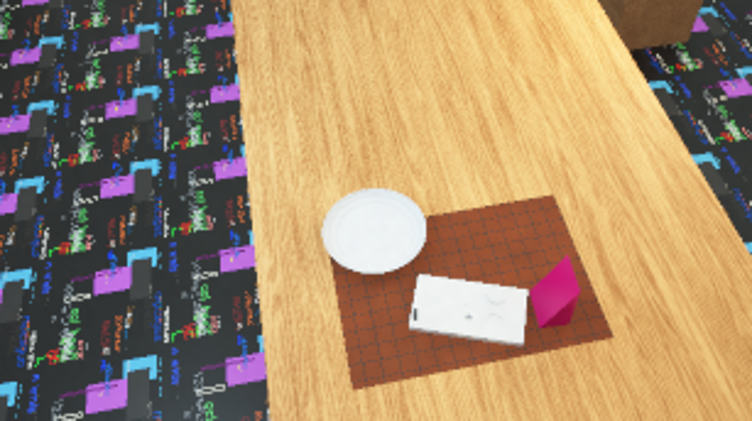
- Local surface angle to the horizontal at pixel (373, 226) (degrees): 0°
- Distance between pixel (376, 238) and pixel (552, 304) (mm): 329 millimeters
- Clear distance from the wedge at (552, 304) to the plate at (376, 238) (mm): 198 millimeters
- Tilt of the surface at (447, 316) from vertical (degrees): 89°
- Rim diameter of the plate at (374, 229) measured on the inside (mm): 180 millimeters
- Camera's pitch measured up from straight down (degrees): 37°
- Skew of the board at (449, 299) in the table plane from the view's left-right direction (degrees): 11°
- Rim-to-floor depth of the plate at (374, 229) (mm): 14 millimeters
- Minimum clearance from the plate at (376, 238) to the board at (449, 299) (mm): 27 millimeters
